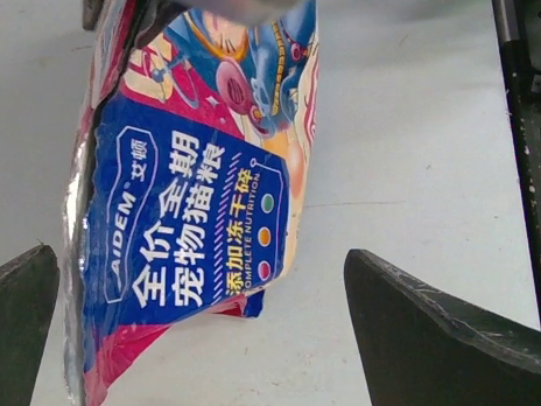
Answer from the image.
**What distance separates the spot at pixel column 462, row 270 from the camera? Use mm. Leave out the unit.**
448

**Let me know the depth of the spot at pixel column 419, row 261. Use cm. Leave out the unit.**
45.1

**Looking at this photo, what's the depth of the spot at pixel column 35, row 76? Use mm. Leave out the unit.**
489

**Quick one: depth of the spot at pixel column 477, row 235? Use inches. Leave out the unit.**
17.8

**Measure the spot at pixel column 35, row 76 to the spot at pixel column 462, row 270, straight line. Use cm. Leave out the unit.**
44.6

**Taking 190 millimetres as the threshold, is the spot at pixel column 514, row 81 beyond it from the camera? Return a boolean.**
True

